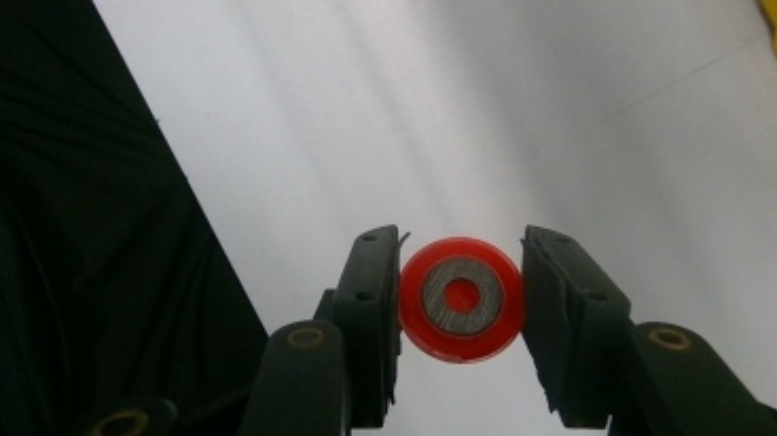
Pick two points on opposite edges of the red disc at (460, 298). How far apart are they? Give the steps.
Physical size ≈ 2.5 cm
Endpoints: (456, 237), (465, 360)
Size in the image = √((465 − 456)² + (360 − 237)²) = 123 px
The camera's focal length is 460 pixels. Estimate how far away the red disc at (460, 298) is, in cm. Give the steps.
Distance from the camera = focal length × physical size / size in the image = 460 × 2.5 / 123 = 9.3 cm
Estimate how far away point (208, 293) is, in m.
0.337
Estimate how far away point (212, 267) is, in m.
0.341
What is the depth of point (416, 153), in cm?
25.4
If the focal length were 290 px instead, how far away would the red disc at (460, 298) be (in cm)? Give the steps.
Distance from the camera = focal length × physical size / size in the image = 290 × 2.5 / 123 = 5.9 cm
